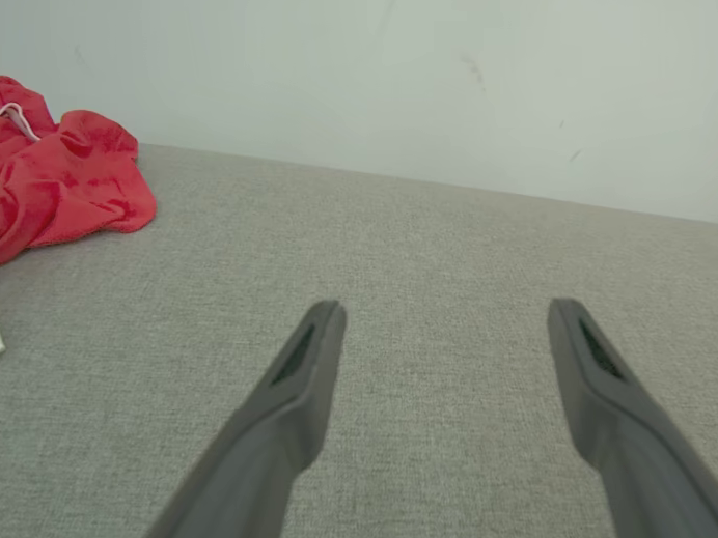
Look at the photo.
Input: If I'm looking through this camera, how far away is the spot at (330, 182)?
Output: 42.9 cm
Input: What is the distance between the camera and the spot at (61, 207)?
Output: 30.4 cm
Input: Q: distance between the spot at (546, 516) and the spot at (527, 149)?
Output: 54.1 cm
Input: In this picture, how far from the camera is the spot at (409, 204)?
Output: 40.3 cm
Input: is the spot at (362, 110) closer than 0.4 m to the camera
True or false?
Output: False
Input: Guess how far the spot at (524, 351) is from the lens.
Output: 25.9 cm
